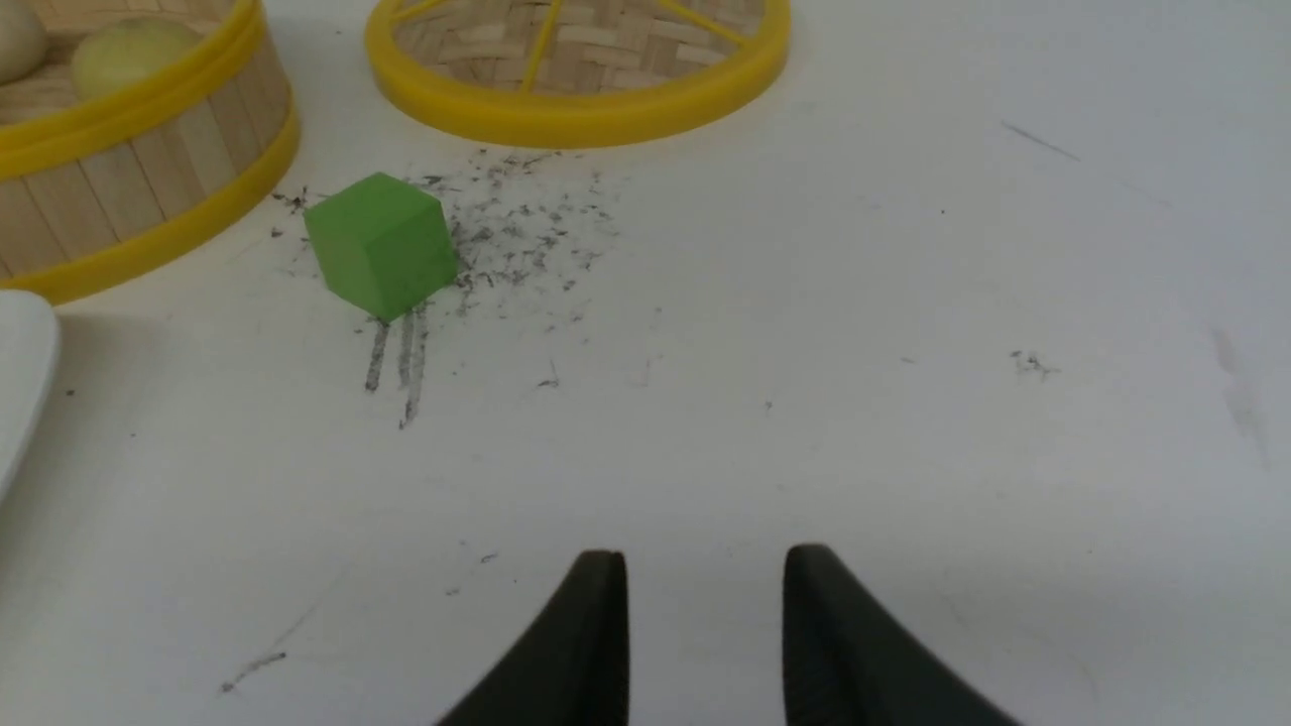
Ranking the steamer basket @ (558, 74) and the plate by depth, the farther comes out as the steamer basket.
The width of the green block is 5.0 cm.
